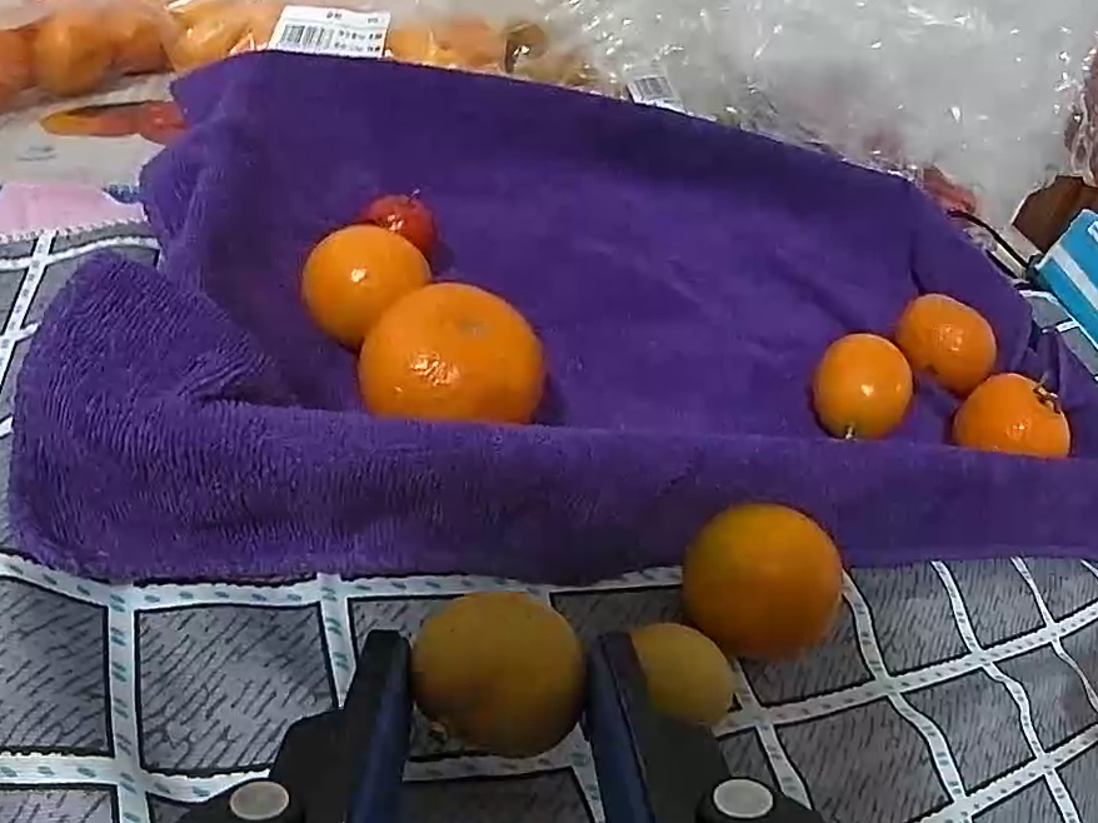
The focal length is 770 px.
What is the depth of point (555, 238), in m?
0.26
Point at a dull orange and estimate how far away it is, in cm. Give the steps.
Location: (497, 669)
Opposite edges: (498, 592), (498, 756)
Size in the image = 756 - 592 = 164 px
Real size ~ 2.5 cm
Depth = focal length * real size / size in the image = 770 * 2.5 / 164 = 11.7 cm
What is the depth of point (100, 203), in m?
0.22
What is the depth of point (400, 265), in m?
0.18
